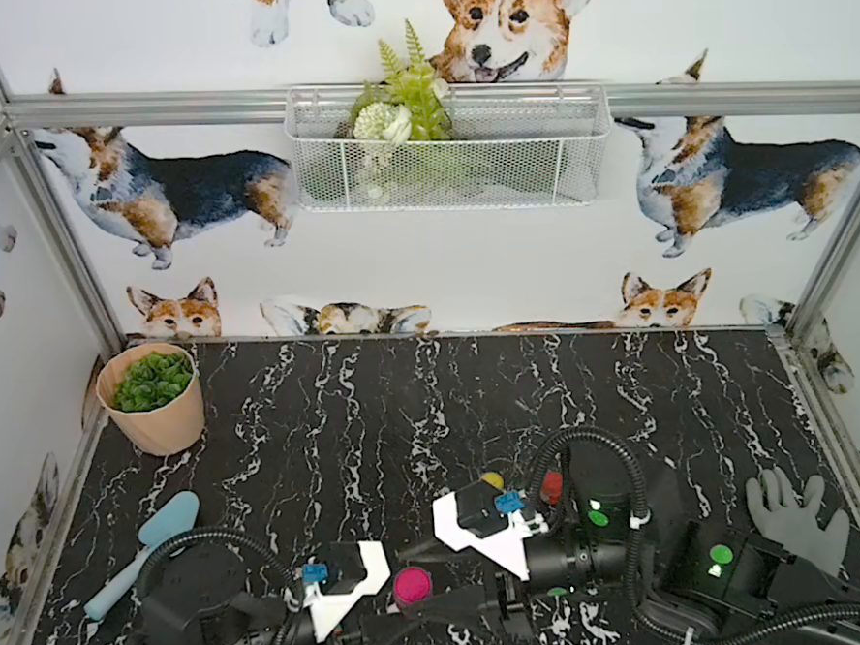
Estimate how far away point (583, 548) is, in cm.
55.8
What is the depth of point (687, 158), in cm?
105.1
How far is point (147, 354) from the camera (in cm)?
106.4
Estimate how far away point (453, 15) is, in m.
0.893
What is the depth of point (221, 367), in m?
1.209
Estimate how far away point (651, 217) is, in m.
1.126
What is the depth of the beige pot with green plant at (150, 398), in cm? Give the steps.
Endpoints: (141, 339), (158, 457)
Physical size ≈ 17.6 cm
Apparent size = √((158 − 141)² + (457 − 339)²) = 119 px
Focal length ≈ 720 px
Depth = focal length × physical size / apparent size = 720 × 17.6 / 119 = 106.5 cm
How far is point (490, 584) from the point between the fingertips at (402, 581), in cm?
8.9
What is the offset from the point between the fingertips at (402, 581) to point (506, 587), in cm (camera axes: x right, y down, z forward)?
8.1, -0.9, -5.2
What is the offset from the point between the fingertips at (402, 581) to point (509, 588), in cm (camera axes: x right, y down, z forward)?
8.4, -0.8, -5.4
